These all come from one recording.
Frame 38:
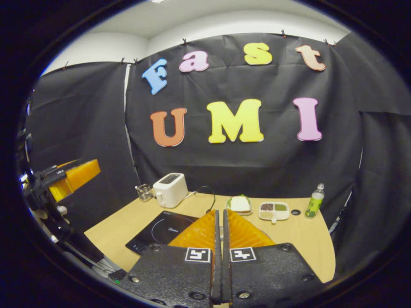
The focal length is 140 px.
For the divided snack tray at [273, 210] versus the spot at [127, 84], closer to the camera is the divided snack tray at [273, 210].
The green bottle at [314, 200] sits 43.7 cm from the camera.
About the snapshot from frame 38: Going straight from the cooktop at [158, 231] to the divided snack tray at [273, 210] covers 56.3 cm.
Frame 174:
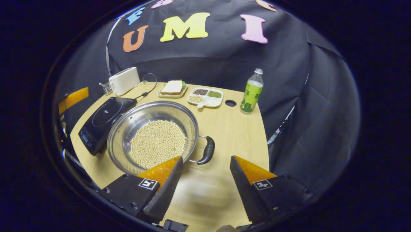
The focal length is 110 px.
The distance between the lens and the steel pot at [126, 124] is 27.7 cm.
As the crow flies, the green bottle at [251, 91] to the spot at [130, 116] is 45.0 cm.
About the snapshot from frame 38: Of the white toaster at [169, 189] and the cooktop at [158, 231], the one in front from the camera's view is the cooktop.
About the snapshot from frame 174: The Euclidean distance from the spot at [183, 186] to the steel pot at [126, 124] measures 28.3 cm.
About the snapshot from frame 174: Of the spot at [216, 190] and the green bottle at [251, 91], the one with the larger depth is the green bottle at [251, 91].
